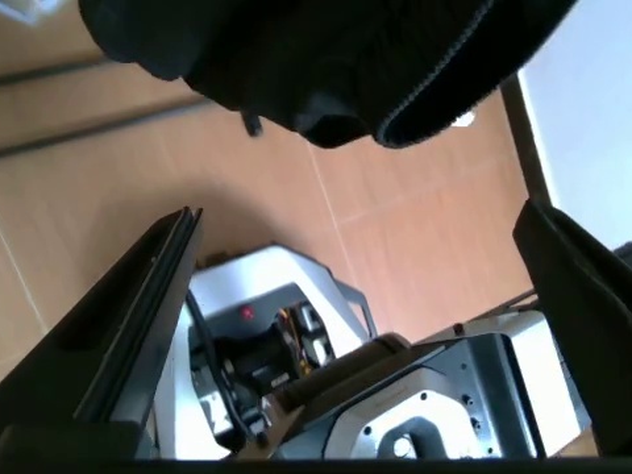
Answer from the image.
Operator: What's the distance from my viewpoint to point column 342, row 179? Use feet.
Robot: 4.5
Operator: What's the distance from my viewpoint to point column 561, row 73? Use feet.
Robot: 4.6
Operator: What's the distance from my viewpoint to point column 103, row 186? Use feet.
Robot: 3.7
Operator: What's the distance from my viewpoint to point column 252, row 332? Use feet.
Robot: 3.4
